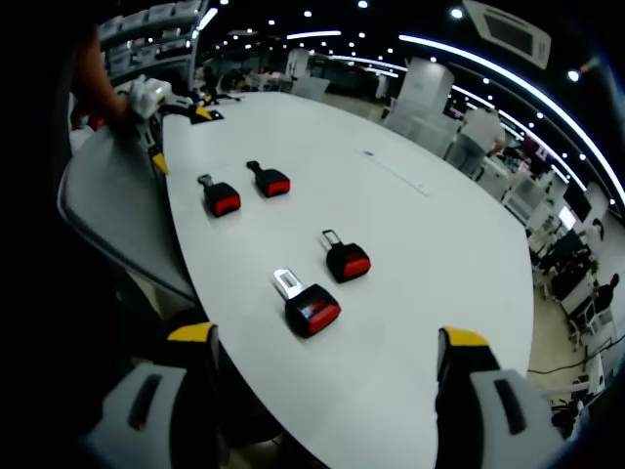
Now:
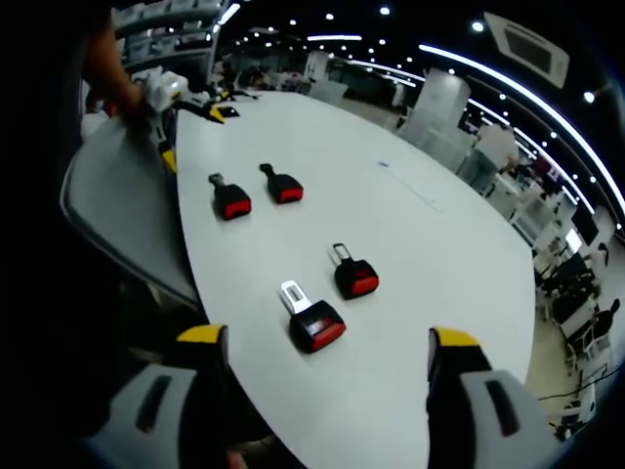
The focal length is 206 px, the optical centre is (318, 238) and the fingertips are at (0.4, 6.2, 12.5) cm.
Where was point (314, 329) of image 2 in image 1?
[309, 312]
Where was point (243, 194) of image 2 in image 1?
[232, 191]
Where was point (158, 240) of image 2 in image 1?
[153, 240]
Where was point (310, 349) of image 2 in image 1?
[306, 333]
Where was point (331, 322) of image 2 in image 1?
[326, 305]
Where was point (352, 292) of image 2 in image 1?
[344, 275]
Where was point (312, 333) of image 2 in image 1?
[308, 316]
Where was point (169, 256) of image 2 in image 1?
[164, 254]
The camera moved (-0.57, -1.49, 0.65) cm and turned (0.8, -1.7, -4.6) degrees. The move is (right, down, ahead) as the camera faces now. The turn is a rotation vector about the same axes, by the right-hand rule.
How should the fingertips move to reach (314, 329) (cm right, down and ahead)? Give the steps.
In image 1: (309, 312)
Lens distortion: too large to triangulate
Depth ≈ 19.5 cm
Right of the camera ≈ -0.4 cm
Down from the camera ≈ 9.2 cm
Offset = (right, down, depth) - fingertips = (-0.4, 9.2, 19.5) - (0.4, 6.2, 12.5) = (-0.8, 3.0, 7.0) cm
Would closing now pinch that exact spot? no
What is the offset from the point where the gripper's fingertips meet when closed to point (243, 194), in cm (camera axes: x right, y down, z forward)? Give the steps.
In image 1: (232, 191)
Lens distortion: small
With the camera's turn undone = (232, 191) rotated by (-0.8, 1.7, 4.6) degrees = (243, 188)
Parallax in y = 188 - 194 = -6 px, too small to triangulate
Depth ≈ 31.4 cm
Right of the camera ≈ -12.2 cm
Down from the camera ≈ -7.1 cm
Offset = (right, down, depth) - fingertips = (-12.2, -7.1, 31.4) - (0.4, 6.2, 12.5) = (-12.6, -13.3, 18.9) cm
Would closing now pinch that exact spot? no
